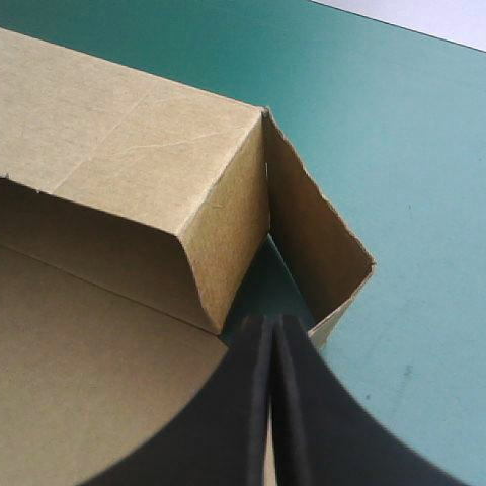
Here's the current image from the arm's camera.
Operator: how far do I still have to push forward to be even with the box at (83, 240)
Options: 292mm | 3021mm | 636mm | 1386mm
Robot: 292mm
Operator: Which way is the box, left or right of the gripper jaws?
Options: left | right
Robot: left
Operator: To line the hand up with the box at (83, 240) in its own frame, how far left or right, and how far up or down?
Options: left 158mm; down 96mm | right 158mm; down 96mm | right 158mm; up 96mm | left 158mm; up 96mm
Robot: left 158mm; down 96mm
